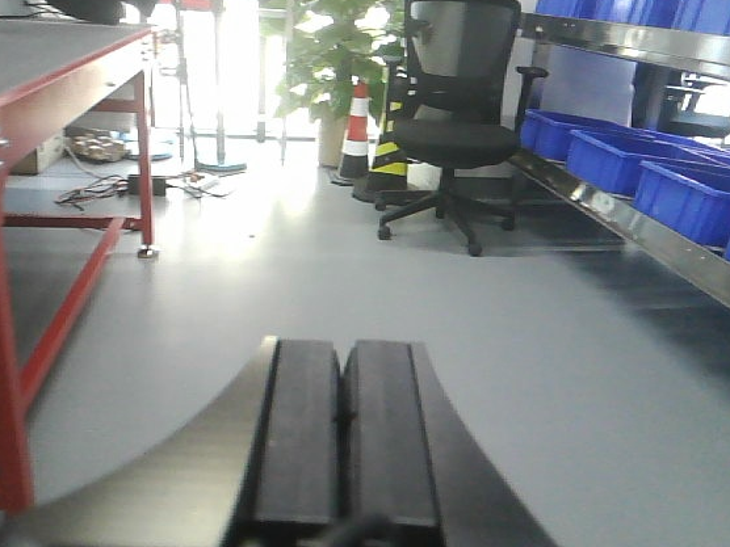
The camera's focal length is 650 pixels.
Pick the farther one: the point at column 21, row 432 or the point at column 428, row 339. The point at column 428, row 339 sits farther back.
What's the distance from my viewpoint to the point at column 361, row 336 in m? The point at column 361, row 336 sits about 1.92 metres away.
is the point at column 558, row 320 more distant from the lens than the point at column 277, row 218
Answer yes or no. No
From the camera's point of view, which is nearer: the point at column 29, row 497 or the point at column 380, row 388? The nearer one is the point at column 380, row 388.
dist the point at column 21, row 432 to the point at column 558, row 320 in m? It comes to 1.59 metres.
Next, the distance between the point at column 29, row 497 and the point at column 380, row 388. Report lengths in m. Close to 1.24 metres.
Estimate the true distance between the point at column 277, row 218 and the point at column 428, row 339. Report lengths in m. Close to 1.12 metres.
